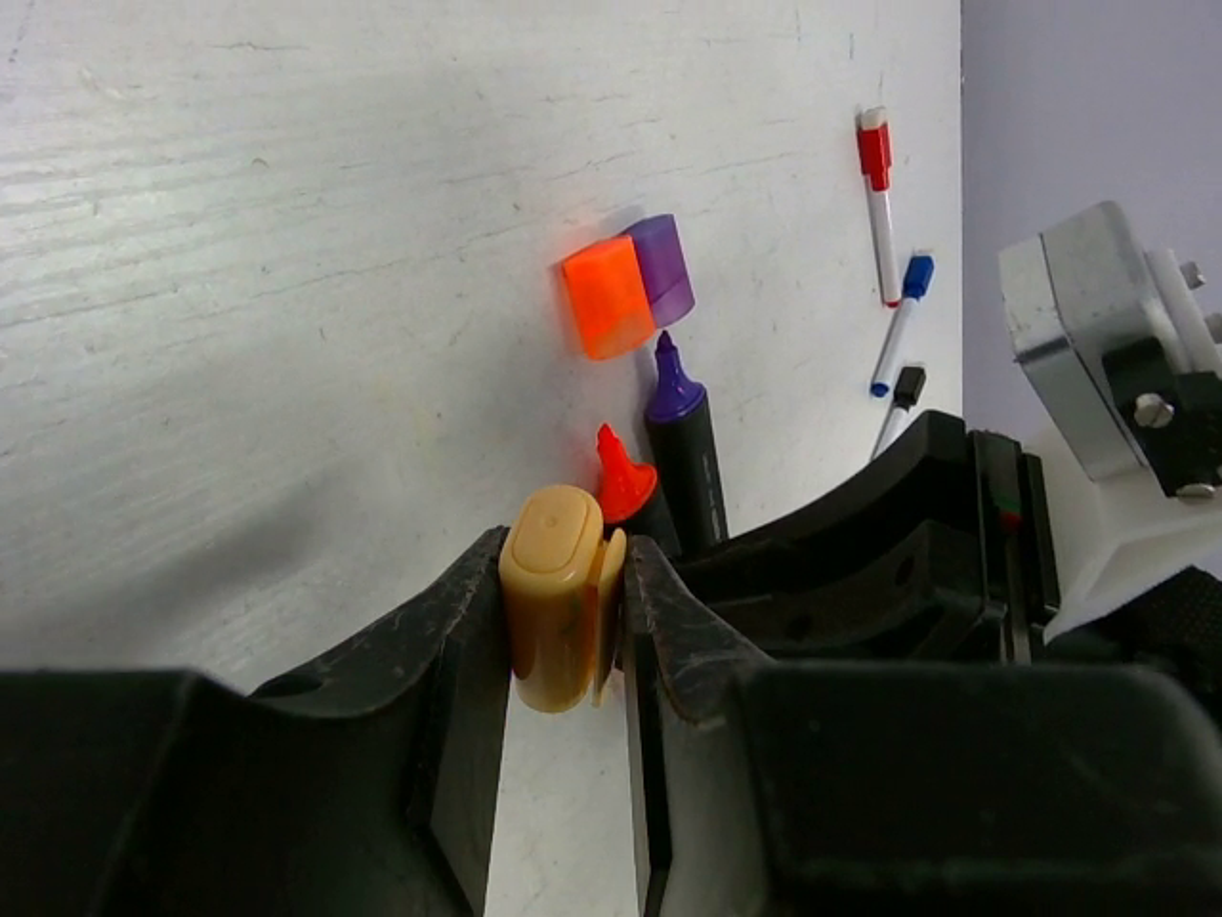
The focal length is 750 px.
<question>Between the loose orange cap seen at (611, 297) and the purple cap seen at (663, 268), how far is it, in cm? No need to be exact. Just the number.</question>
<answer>3</answer>
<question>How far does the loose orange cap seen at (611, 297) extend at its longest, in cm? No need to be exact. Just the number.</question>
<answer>3</answer>
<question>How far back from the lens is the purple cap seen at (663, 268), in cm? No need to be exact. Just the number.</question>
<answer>24</answer>
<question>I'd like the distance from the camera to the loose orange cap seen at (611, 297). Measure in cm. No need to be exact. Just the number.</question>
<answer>22</answer>
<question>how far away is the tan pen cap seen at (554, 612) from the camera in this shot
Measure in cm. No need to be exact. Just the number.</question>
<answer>12</answer>
